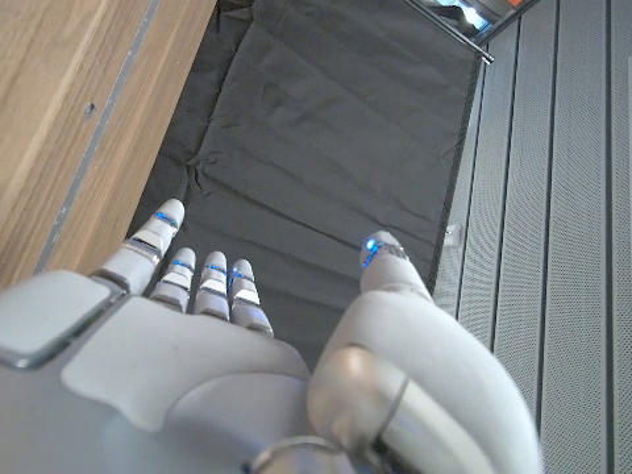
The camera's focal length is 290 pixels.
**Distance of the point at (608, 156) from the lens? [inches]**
55

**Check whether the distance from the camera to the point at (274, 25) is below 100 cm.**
Yes

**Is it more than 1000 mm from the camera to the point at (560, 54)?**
Yes

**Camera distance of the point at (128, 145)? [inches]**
13

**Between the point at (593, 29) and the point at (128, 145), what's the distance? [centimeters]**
209

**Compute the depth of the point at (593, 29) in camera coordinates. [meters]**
1.60

